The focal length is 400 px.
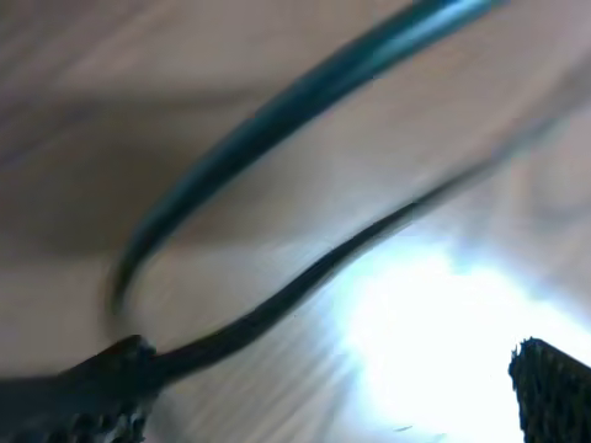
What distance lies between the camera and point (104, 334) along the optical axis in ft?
0.667

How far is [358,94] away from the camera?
8.27 inches

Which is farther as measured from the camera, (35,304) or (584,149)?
(584,149)

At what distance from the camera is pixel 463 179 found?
8.53 inches

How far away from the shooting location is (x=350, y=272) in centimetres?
21.3

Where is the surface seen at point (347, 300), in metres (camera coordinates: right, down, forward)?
(0.029, 0.043, 0.214)

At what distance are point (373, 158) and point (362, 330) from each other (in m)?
0.093

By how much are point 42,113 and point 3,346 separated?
0.110 meters

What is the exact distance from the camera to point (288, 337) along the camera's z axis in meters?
0.212

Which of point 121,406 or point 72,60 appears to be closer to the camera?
point 121,406

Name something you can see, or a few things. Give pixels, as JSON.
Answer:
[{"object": "thicker dark strand", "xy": [259, 129]}, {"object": "thin black strand", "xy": [308, 289]}]

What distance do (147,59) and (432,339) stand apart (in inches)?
8.19

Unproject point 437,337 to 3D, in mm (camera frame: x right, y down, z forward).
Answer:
(81, 66, 219)

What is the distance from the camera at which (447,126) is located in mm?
215

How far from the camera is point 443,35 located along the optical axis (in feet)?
0.699

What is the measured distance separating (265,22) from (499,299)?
7.83 inches

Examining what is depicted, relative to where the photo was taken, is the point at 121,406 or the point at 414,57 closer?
the point at 121,406

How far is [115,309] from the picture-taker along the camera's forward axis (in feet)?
0.667
